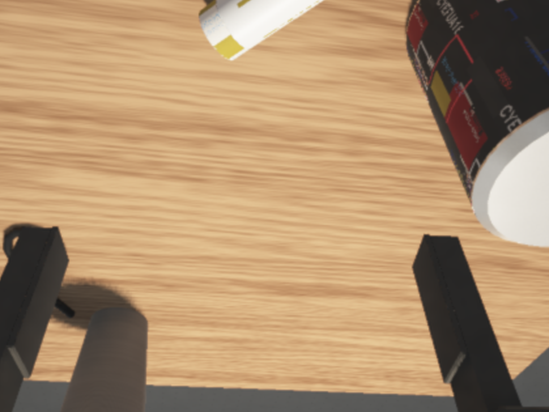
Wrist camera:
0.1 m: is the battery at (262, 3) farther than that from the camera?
yep

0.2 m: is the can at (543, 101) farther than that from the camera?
nope

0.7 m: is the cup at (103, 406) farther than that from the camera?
nope

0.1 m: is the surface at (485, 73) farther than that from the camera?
yep

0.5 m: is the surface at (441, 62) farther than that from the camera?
nope

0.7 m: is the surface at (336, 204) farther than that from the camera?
nope

